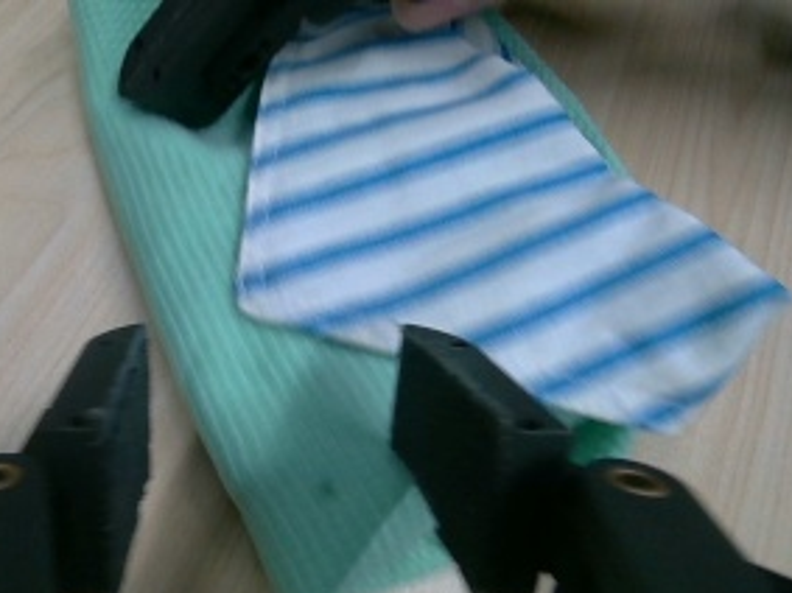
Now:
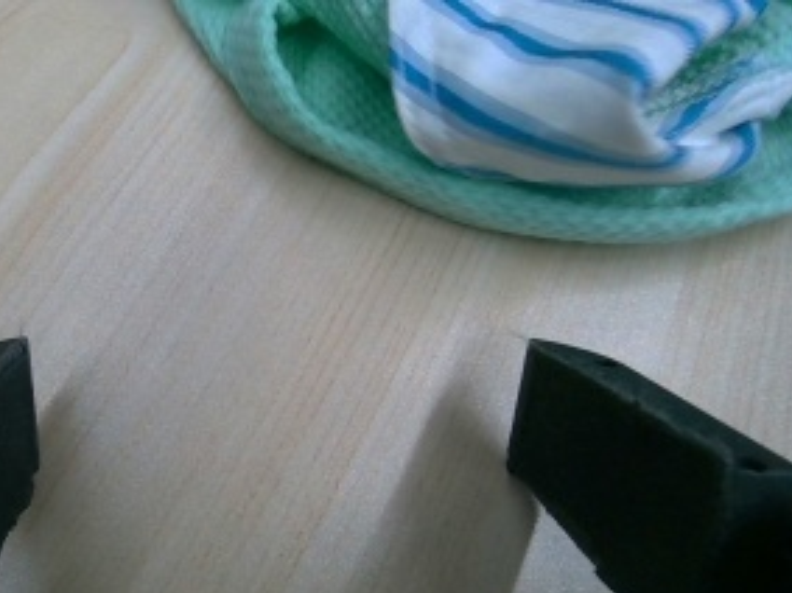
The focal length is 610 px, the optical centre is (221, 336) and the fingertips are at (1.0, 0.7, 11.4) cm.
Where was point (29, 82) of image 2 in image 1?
out of view
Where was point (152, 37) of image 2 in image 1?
[86, 212]
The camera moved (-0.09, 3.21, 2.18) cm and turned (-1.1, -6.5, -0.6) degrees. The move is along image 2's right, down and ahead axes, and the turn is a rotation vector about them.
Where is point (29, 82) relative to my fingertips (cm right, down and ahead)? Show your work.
Match in image 1: out of view, so can't triangulate
Depth ≈ 13.2 cm
Right of the camera = (x - centre x) × depth / focal length = (29 - 221) × 13.2 / 610 = -4.2 cm
Down from the camera = (y - centre y) × depth / focal length = (82 - 336) × 13.2 / 610 = -5.5 cm
From the fingertips = (right, down, depth) - fingertips = (-4.2, -5.5, 13.2) - (1.0, 0.7, 11.4) = (-5.2, -6.2, 1.8) cm
Would closing now pinch that exact spot? no
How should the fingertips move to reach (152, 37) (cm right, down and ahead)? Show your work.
Match in image 1: (86, 212)
Lens distortion: small
Corrected for the turn = (86, 212) rotated by (1.1, 6.5, 0.6) degrees = (158, 201)
Shift in y = 201 - 37 = 164 px
Pixels from centre = 201 - 336 = -135 px
Depth = (focal length × move down - pixels from centre × move ahead) / shift = (610 × 3.21 - (-135) × 2.18) / 164 = (1958.1 - (-294.3)) / 164 = 2252.4 / 164 = 13.7 cm
Right of the camera = (x - centre x) × depth / focal length = (152 - 221) × 13.7 / 610 = -1.5 cm
Down from the camera = (y - centre y) × depth / focal length = (37 - 336) × 13.7 / 610 = -6.7 cm
From the fingertips = (right, down, depth) - fingertips = (-1.5, -6.7, 13.7) - (1.0, 0.7, 11.4) = (-2.5, -7.4, 2.3) cm
Would closing now pinch that exact spot? no
